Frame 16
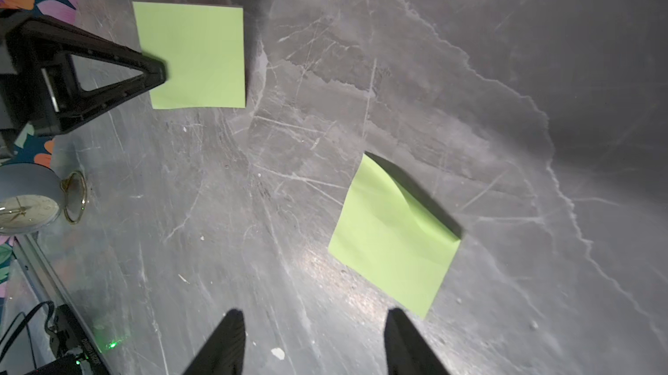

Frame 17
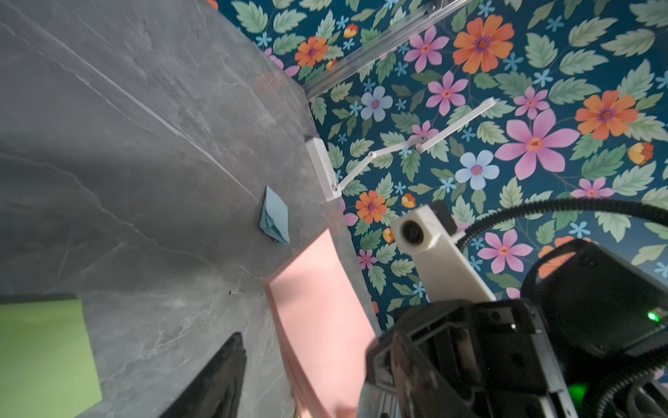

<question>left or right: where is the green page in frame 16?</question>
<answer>left</answer>
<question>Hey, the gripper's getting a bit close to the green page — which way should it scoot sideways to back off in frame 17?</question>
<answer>right</answer>
